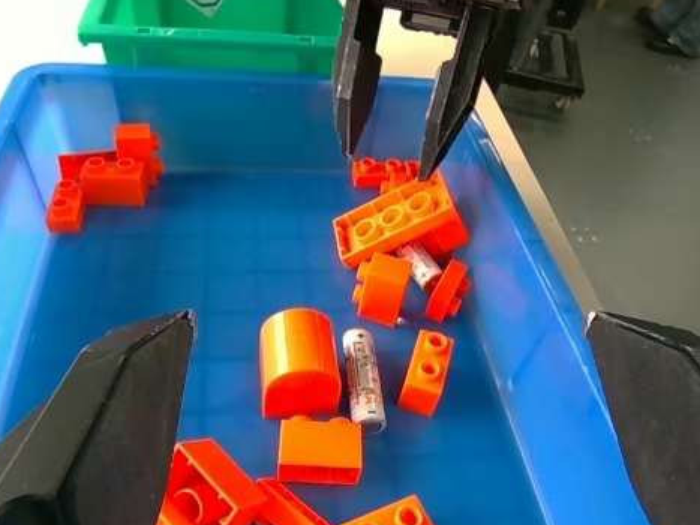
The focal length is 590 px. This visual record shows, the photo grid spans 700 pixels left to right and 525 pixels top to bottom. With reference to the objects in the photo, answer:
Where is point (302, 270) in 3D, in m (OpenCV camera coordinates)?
(-0.024, 0.004, 0.292)

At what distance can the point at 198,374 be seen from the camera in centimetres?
24.1

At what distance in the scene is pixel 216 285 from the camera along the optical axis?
0.911 feet

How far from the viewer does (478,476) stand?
226mm

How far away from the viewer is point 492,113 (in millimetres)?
440

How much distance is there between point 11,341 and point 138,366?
195 millimetres

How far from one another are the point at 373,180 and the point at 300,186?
0.042 metres

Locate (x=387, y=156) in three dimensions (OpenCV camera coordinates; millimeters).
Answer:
(21, -61, 351)

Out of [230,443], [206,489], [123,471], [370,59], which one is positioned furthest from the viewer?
[370,59]

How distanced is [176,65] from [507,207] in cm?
18.6

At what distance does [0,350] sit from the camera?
0.224 meters

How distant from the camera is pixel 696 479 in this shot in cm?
6.9

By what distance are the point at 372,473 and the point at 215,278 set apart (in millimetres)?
119

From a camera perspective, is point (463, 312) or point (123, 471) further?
point (463, 312)

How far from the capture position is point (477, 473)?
0.226m

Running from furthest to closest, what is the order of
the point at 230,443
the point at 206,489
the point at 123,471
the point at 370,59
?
the point at 370,59
the point at 230,443
the point at 206,489
the point at 123,471

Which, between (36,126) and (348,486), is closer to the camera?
(348,486)

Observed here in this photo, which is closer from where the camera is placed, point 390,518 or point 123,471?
point 123,471

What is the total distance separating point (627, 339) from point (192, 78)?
27.3 cm

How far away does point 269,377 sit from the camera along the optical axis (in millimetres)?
216

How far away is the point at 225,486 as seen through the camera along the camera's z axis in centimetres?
17.5

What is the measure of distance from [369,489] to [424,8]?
0.633ft

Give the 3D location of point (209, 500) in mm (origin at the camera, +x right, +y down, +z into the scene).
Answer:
(-43, 73, 177)
